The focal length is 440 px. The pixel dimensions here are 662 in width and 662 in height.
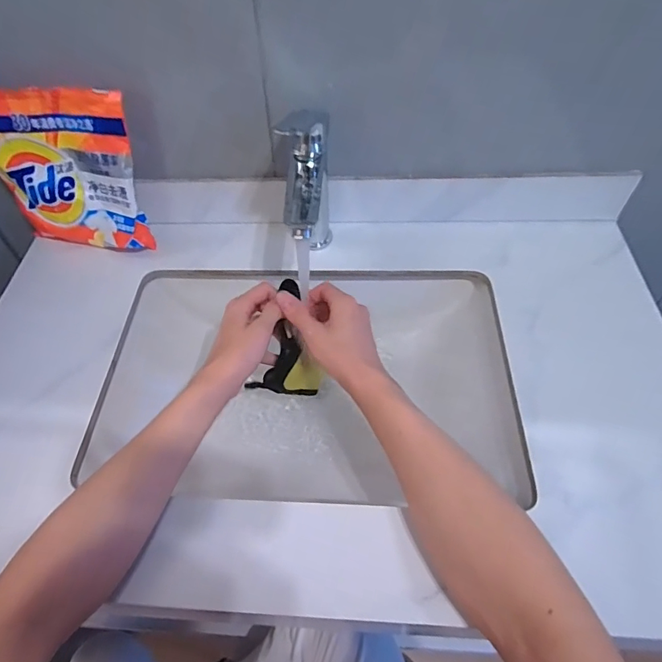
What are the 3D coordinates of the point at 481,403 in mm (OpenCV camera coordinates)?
(170, 87, 506)

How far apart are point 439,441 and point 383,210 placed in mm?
360

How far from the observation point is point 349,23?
48.6 cm

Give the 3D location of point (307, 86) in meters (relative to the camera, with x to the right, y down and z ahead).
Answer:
(-0.028, -0.264, 0.527)

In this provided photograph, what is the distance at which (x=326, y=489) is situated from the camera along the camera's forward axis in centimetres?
49.3

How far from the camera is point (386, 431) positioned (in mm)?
400

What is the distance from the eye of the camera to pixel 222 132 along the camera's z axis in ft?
1.879

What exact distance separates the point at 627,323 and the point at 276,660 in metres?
0.600

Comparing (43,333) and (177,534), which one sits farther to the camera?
(43,333)

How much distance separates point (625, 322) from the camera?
514 millimetres

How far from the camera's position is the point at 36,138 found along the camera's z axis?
52.9 cm

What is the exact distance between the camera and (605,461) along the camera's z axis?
0.419 metres

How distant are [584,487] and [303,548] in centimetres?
26.2

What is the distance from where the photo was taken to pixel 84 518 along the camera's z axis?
0.321 meters

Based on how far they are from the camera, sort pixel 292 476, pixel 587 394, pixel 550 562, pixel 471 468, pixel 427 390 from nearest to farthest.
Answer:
pixel 550 562 → pixel 471 468 → pixel 587 394 → pixel 292 476 → pixel 427 390

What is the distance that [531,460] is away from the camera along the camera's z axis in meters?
0.417

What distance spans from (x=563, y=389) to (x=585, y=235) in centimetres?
23.7

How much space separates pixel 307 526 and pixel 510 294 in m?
0.367

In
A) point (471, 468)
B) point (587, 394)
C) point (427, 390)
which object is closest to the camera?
point (471, 468)

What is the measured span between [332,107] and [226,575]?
507mm

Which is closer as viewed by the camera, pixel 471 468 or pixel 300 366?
pixel 471 468

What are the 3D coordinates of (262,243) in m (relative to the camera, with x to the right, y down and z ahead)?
(-0.095, -0.113, 0.614)

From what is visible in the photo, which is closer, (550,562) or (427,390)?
(550,562)
